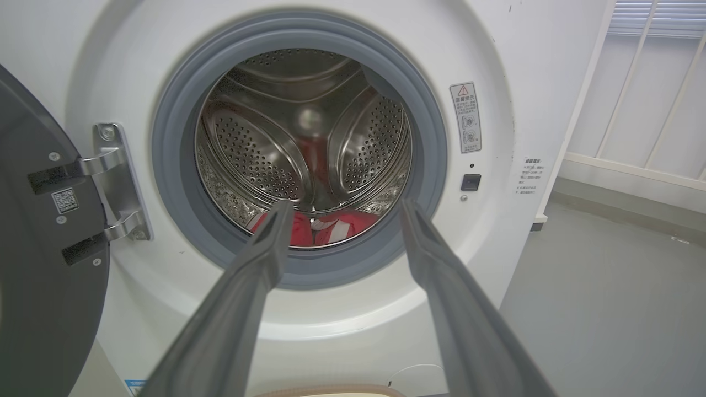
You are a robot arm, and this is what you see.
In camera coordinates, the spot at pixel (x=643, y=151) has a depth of one hundred thirty-eight centimetres.
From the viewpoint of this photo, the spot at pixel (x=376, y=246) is forty centimetres away.
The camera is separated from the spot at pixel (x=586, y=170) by one hundred fifty-seven centimetres.
